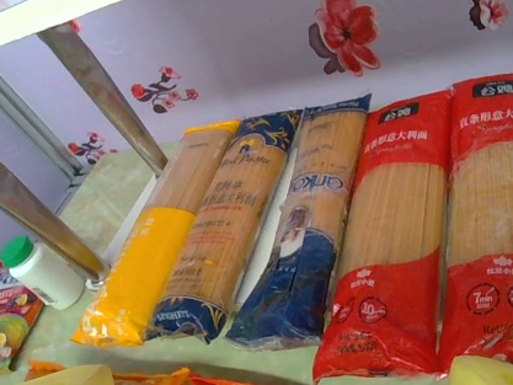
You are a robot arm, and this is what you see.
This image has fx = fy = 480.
Q: Is the claim 'the yellow spaghetti pack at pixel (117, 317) is not on the left side of the photo' correct?
A: No.
Q: In the camera view, which side of the yellow spaghetti pack, right or left, faces toward the gripper?
A: Right.
